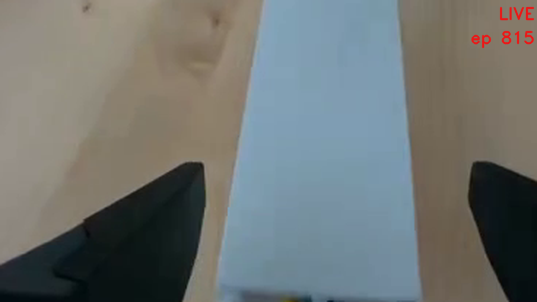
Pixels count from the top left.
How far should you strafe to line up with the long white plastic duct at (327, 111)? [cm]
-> left by 0.3 cm
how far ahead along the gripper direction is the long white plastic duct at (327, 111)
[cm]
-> 2.6 cm
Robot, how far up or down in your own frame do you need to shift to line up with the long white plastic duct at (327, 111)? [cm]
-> up by 0.8 cm
